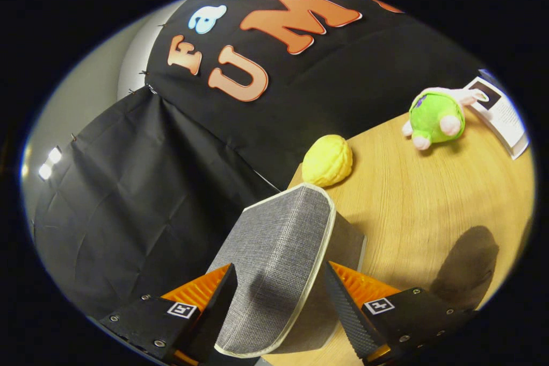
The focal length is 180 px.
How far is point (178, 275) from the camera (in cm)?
66.8
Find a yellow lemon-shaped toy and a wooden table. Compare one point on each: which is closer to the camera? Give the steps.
Yellow lemon-shaped toy: pixel (327, 160), depth: about 43.7 cm
Wooden table: pixel (414, 207), depth: about 24.1 cm
Comparison: 24.1 < 43.7
Closer: wooden table
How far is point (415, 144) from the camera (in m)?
0.265
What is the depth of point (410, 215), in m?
0.241
